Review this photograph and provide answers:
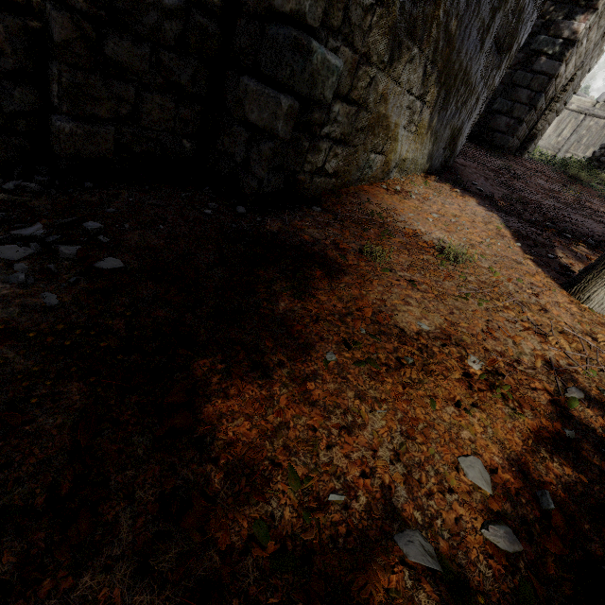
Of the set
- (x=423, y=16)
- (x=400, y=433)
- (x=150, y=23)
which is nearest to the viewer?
(x=400, y=433)

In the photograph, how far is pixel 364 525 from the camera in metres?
1.16

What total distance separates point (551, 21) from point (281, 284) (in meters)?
12.9

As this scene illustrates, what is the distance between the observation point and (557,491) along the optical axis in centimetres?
141

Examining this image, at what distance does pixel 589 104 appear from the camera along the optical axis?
20016mm

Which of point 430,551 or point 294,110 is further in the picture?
point 294,110

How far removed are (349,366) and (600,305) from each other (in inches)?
115

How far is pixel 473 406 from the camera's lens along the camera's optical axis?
1.74 m

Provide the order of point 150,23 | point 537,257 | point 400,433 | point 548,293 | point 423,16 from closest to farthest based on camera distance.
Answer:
point 400,433, point 150,23, point 548,293, point 423,16, point 537,257

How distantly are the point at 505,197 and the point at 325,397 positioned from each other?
6.92 meters

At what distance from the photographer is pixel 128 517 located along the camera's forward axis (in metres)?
1.04

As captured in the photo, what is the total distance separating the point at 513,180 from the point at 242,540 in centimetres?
949

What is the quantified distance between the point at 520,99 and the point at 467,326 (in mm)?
11477

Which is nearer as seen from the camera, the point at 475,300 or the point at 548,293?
the point at 475,300

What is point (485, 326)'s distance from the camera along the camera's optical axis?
231cm

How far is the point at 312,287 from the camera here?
7.43 ft

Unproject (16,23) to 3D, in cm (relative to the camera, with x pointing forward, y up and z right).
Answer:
(223, 206, -211)

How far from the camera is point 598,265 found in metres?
2.97

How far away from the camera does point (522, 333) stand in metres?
2.36

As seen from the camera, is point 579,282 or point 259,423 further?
point 579,282

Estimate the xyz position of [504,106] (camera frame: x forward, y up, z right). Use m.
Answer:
(9.95, 6.45, 6.64)

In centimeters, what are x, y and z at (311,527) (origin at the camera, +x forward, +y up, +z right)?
(113, -84, 3)

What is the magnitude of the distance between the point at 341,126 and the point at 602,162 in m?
14.2
